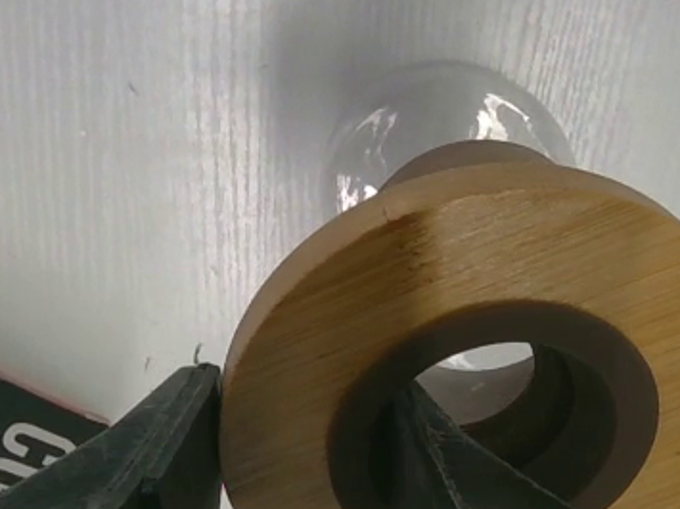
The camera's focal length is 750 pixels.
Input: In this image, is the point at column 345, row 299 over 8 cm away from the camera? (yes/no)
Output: yes
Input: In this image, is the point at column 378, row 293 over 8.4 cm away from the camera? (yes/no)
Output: yes
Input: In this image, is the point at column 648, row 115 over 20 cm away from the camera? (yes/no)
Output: yes
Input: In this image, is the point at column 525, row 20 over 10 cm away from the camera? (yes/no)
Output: yes
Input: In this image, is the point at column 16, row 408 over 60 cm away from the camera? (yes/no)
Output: no
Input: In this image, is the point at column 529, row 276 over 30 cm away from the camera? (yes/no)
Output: no
